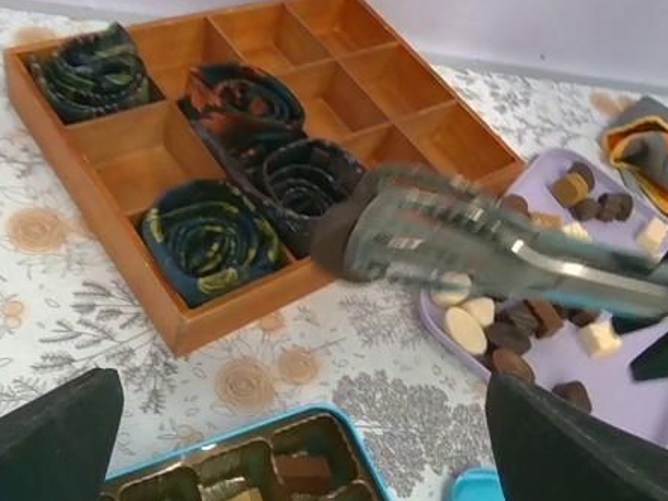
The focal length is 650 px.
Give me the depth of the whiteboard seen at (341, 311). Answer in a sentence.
This image doesn't seem to have a whiteboard in it.
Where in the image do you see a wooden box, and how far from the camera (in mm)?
(139, 157), 506 millimetres
